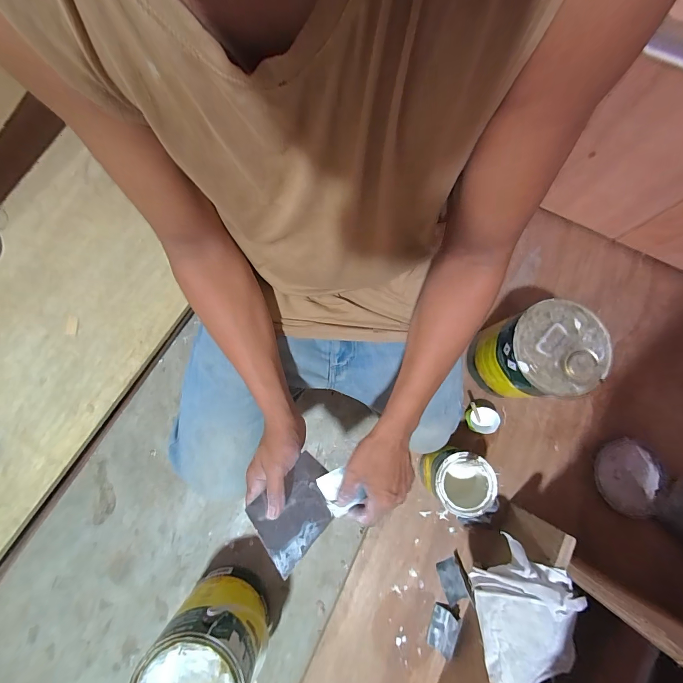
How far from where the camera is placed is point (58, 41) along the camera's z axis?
0.187 m

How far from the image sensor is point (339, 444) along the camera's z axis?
74.0 cm

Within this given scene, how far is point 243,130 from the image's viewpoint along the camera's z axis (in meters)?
0.241

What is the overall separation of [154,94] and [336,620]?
83.9 centimetres

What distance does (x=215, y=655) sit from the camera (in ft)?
1.630

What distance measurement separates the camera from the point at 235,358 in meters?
0.413

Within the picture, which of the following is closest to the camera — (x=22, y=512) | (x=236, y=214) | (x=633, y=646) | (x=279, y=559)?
(x=236, y=214)

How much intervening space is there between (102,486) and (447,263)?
801 mm

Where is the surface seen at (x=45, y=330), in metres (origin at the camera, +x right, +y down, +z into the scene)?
(-0.605, -0.023, 0.700)

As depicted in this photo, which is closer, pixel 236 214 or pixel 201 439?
pixel 236 214

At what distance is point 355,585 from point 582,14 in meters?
0.821

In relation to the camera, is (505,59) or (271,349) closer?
(505,59)

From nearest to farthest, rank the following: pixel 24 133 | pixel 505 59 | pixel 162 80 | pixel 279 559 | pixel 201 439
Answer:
pixel 505 59 < pixel 162 80 < pixel 279 559 < pixel 201 439 < pixel 24 133

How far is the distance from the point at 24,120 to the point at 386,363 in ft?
2.977

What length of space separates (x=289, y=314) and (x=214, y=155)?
24.1 centimetres

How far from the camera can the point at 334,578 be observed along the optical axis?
69.6 cm

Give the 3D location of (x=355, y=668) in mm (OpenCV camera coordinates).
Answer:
(26, 620, 650)

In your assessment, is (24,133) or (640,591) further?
(24,133)

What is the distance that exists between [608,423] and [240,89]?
2.913 feet

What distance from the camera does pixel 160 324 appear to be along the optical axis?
71.6 centimetres

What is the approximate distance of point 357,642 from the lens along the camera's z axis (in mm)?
659

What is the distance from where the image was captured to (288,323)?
1.571ft

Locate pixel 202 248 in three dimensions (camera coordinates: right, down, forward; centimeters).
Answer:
(-14.9, -10.0, 36.7)
